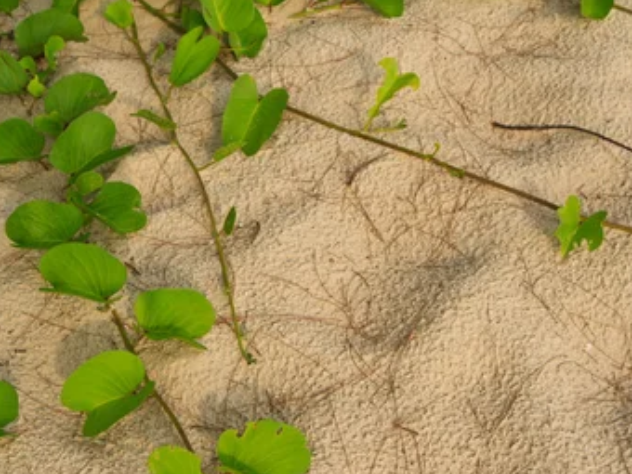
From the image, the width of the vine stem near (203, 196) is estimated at 6 mm.
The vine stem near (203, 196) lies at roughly 1103 mm from the camera.
